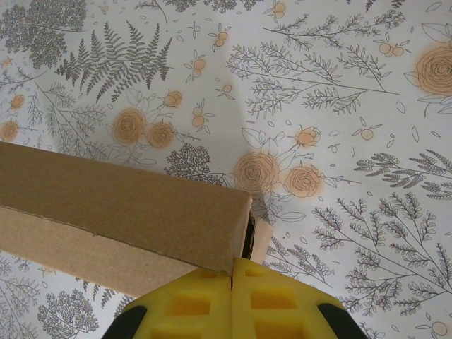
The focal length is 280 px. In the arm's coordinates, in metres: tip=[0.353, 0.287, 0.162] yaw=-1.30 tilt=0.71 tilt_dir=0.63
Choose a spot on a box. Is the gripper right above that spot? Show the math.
Box: at (128, 229)
Where the gripper would land: (279, 248)
Gap right in the image ~ -0.034 m
Gap up in the image ~ 0.016 m
Image right, in the arm's axes = (cos(yaw), sin(yaw)) = (cos(-1.30), sin(-1.30)) = (0.267, -0.964)
Image up, in the arm's axes = (-sin(yaw), cos(yaw)) = (0.964, 0.267)
Move = gap right * image right + gap up * image up = -0.034 * (0.267, -0.964) + 0.016 * (0.964, 0.267) = (0.006, 0.037) m
Goal = tip + move = (0.353, 0.287) + (0.006, 0.037) = (0.359, 0.324) m
Length of the move = sqrt(0.006**2 + 0.037**2) = 0.037 m
Lined up (within 0.02 m)? 0.037 >= 0.02, so no
